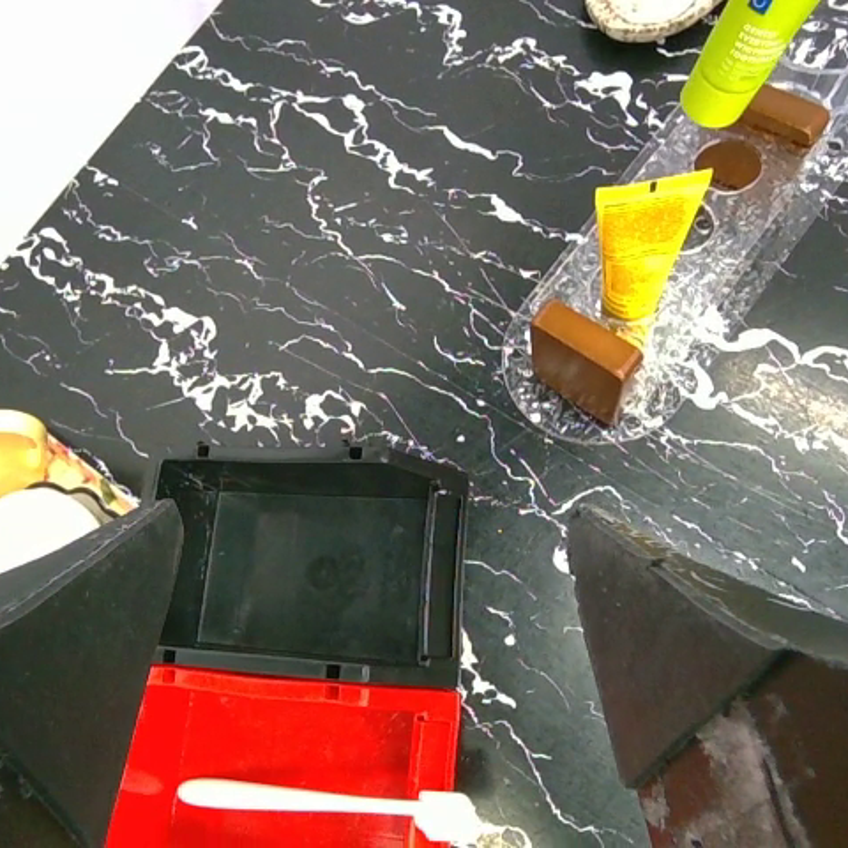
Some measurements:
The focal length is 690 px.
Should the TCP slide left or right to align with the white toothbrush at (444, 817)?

right

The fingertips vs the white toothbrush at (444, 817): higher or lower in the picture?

higher

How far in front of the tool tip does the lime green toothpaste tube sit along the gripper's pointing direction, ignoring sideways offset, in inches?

8.1

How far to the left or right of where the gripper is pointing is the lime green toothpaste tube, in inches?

right by 5.7

